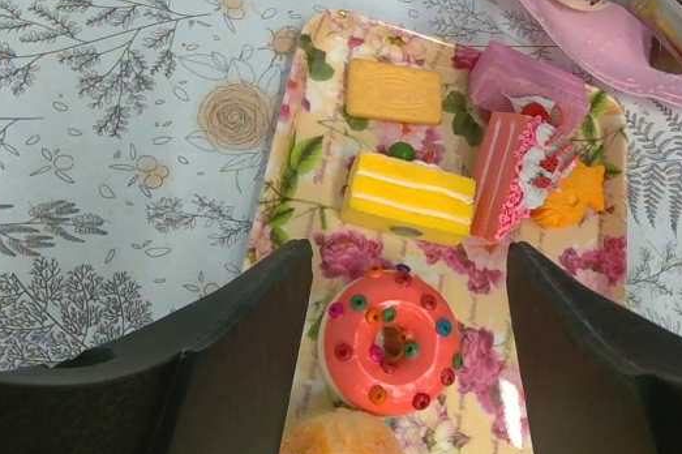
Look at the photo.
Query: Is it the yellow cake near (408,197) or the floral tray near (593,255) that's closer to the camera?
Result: That would be the yellow cake.
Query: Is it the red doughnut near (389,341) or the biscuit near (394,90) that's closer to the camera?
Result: That would be the red doughnut.
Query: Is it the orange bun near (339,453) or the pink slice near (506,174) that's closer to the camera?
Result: That would be the orange bun.
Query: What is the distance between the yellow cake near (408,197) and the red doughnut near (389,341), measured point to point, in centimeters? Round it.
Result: approx 7 centimeters
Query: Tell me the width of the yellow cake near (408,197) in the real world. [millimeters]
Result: Around 38 millimeters, I'd say.
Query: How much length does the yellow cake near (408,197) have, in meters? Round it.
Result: It comes to about 0.07 meters.
